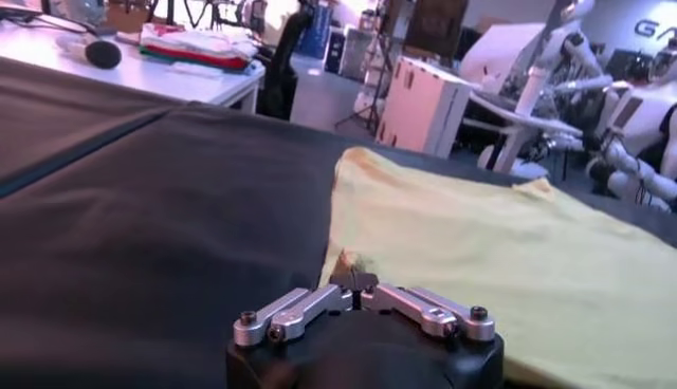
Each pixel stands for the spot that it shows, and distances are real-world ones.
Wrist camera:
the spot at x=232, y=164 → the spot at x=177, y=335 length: 28 centimeters
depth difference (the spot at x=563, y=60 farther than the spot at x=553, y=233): 210 centimeters
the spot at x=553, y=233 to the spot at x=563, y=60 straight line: 274 centimeters
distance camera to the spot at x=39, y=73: 62 centimeters
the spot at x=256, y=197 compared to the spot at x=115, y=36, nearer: the spot at x=256, y=197
